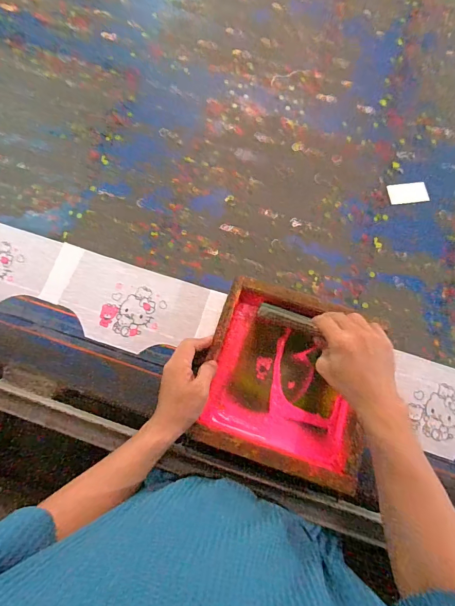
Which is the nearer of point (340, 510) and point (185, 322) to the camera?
point (340, 510)

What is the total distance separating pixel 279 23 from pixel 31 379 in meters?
0.831

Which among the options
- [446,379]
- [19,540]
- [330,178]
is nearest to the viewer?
[19,540]

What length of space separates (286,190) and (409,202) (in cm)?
22.0

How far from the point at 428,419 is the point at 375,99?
59.4 cm

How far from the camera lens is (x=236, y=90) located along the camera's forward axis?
0.680 meters

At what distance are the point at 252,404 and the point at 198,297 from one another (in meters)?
0.190

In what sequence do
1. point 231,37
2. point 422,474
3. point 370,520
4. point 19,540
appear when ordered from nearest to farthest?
point 19,540 < point 422,474 < point 370,520 < point 231,37

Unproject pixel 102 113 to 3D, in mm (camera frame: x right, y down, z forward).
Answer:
(-243, -368, 670)

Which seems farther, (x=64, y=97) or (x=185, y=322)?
(x=64, y=97)

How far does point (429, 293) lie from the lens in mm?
574

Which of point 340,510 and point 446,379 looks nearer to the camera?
point 340,510

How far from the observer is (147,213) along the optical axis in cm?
61.1

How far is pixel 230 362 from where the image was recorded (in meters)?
0.540

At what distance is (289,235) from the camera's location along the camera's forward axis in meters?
0.602

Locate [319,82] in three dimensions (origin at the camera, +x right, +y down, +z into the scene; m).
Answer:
(0.182, -0.434, 0.680)

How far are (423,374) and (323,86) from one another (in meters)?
0.567

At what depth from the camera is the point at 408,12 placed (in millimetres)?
725

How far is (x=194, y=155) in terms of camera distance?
64.3 cm

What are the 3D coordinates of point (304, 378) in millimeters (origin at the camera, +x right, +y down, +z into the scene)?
(121, 118, 539)

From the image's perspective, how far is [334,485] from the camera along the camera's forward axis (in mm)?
453

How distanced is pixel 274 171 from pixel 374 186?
18.3 centimetres

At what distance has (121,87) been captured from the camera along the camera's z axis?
687 mm
